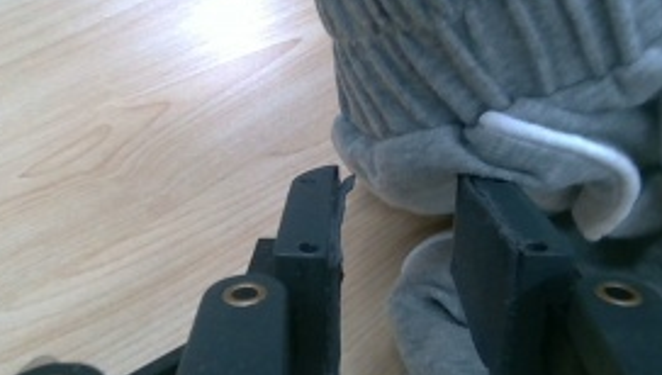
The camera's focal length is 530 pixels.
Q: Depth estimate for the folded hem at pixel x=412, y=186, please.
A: 10.9 cm
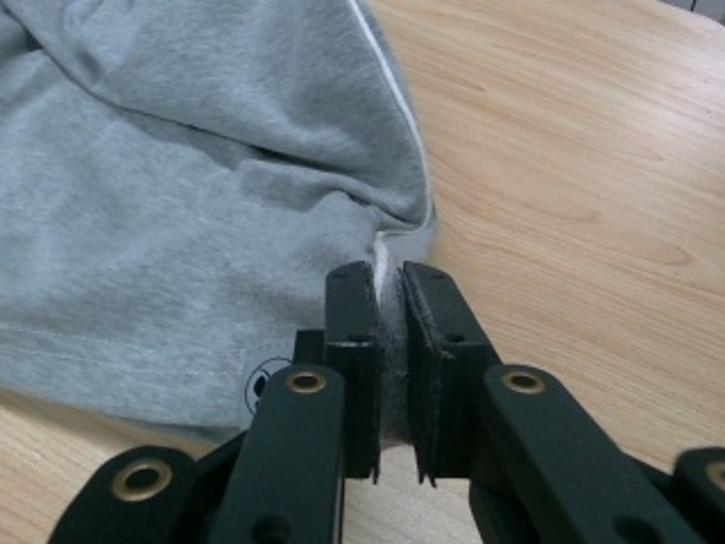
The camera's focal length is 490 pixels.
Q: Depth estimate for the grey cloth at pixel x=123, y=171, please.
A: 19.2 cm
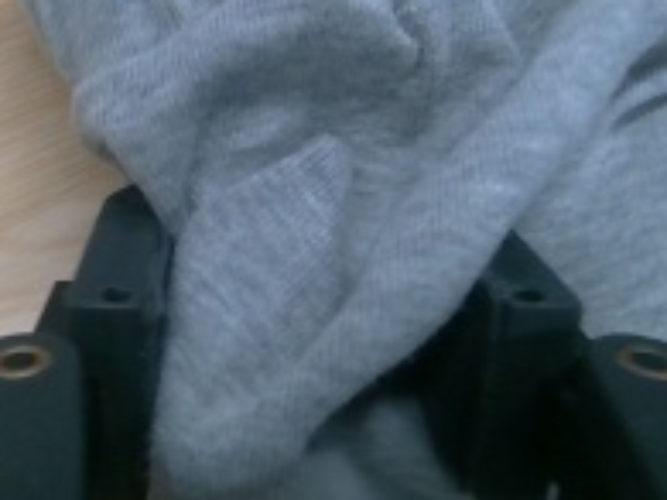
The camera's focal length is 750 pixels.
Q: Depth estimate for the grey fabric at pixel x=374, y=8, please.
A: 8.8 cm
